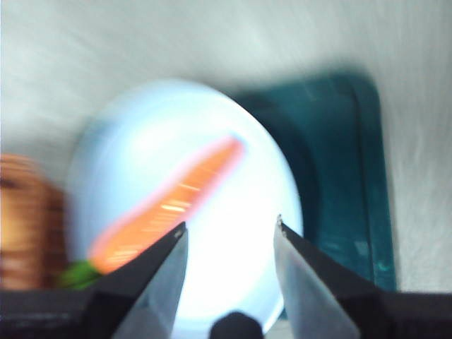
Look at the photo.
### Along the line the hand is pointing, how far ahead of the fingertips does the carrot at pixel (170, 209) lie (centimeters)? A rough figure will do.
10cm

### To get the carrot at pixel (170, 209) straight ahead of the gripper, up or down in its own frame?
down

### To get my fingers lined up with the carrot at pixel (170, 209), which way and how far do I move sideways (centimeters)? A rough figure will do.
5cm left

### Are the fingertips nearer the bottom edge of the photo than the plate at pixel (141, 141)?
yes

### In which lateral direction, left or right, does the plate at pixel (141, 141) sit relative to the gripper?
left

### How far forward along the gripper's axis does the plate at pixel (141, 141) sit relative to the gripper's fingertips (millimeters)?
153mm

